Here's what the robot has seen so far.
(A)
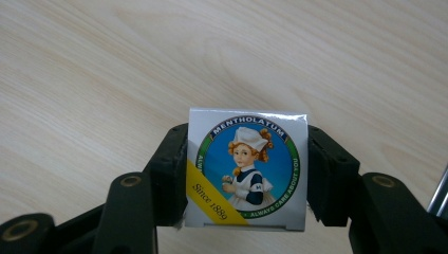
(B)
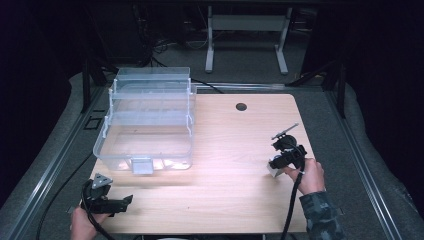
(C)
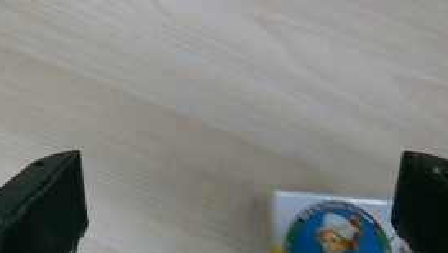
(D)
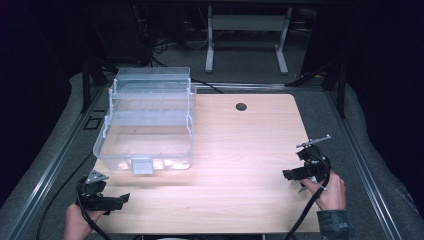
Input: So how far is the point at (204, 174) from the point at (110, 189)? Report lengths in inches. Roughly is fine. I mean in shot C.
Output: 2 inches
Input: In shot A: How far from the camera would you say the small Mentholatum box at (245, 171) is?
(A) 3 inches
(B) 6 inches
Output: A
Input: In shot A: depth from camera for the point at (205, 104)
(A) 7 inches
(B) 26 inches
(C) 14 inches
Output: A
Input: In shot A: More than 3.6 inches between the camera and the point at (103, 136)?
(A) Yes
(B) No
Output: A
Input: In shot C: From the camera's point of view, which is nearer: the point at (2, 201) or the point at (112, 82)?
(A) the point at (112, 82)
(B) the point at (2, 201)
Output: B
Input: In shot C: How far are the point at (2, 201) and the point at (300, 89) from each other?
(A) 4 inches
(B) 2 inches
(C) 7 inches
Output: C
